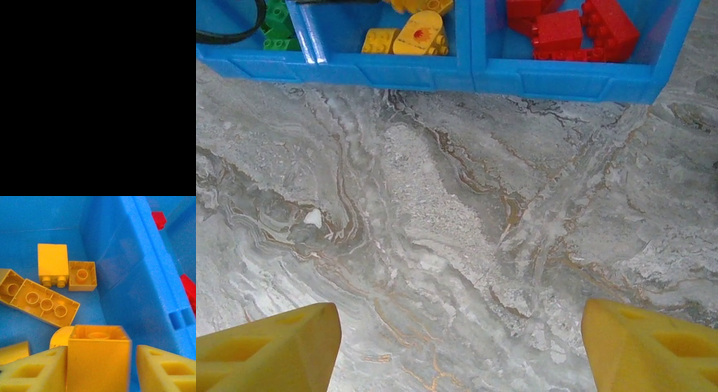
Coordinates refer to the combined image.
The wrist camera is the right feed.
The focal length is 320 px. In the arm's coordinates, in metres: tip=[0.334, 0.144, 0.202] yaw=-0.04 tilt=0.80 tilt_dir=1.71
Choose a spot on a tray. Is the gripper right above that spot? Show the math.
Tray: at (441, 78)
Where the gripper would land: (502, 313)
Error right in the picture ≈ -0.039 m
Error up in the picture ≈ 0.201 m
Picture right, in the arm's axes = (cos(yaw), sin(yaw)) = (cos(-0.04), sin(-0.04)) = (0.999, -0.040)
Picture up, in the arm's axes = (-sin(yaw), cos(yaw)) = (0.040, 0.999)
Move = error right * picture right + error up * picture up = -0.039 * (0.999, -0.040) + 0.201 * (0.040, 0.999) = (-0.031, 0.202) m
Target = tip + move = (0.334, 0.144) + (-0.031, 0.202) = (0.303, 0.346) m
Length of the move = sqrt((-0.031)^2 + 0.202^2) = 0.204 m
Lined up (within 0.02 m)? 0.204 >= 0.02, so no
